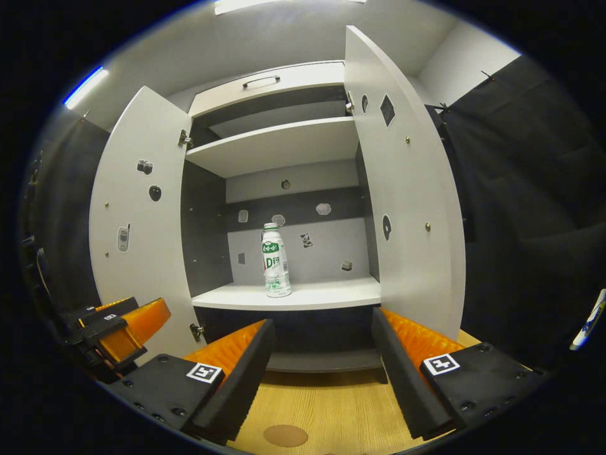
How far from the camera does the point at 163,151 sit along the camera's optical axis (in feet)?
1.262

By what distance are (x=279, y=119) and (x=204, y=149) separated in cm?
29.0

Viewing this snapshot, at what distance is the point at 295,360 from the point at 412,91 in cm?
63.0

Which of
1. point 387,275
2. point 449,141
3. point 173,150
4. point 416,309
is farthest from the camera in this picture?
point 449,141

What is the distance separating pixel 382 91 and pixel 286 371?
2.114ft

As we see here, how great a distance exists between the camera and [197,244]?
544 mm

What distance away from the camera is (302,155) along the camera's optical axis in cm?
60.5

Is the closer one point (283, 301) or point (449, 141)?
point (283, 301)

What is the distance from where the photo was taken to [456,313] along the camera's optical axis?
0.373 feet

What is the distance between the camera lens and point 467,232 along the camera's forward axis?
767 mm

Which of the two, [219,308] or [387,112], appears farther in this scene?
[219,308]

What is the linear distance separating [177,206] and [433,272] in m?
0.546

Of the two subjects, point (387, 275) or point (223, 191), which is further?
point (223, 191)

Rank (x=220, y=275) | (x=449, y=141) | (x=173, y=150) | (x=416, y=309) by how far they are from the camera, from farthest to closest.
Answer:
1. (x=449, y=141)
2. (x=220, y=275)
3. (x=173, y=150)
4. (x=416, y=309)

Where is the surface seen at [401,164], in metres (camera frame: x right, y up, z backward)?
(0.111, 0.083, -0.202)

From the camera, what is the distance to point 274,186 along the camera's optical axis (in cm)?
72.5

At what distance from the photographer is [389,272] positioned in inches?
12.03

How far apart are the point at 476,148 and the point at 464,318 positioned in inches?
40.27

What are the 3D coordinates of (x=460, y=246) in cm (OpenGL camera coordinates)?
(12.0, -1.6, -11.9)

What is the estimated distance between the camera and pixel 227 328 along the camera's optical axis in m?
0.583

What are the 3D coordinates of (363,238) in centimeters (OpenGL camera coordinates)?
(20.9, -4.3, -67.2)

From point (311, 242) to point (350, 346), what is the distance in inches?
16.05

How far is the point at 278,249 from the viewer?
0.517 m
